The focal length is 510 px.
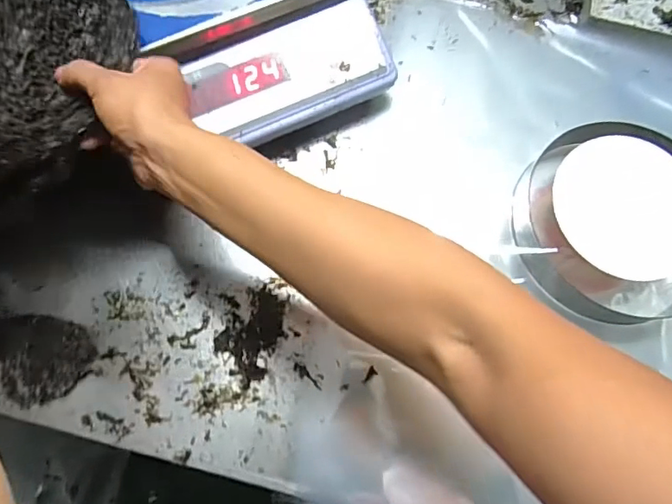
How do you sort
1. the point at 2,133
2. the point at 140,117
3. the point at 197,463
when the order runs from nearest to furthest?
the point at 140,117, the point at 2,133, the point at 197,463

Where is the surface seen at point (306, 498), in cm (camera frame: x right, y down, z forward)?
(-2.5, 21.0, 47.1)

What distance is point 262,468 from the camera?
475 mm

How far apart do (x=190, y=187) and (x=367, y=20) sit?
28.0 centimetres

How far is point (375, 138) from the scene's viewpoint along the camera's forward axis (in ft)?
1.79

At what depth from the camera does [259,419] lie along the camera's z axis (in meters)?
0.48

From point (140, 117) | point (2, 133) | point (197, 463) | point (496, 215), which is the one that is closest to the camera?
point (140, 117)

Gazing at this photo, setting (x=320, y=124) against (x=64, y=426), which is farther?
(x=320, y=124)

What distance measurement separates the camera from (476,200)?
1.747 ft

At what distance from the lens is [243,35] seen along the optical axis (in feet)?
1.57

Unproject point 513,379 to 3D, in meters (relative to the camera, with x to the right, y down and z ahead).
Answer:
(0.090, 0.064, 0.268)

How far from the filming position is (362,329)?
0.34m

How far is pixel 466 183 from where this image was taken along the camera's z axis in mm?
539

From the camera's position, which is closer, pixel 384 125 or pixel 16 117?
pixel 16 117

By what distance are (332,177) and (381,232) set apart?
8.52 inches

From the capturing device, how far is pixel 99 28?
0.40 metres

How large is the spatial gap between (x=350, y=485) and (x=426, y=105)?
419 mm

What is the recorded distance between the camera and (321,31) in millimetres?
489

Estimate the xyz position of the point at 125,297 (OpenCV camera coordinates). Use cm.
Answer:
(-20.1, 4.2, 50.3)

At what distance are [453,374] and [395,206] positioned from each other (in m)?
0.26

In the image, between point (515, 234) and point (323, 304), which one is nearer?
point (323, 304)

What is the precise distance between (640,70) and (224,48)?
0.47m

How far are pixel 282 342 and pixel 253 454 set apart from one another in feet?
0.32
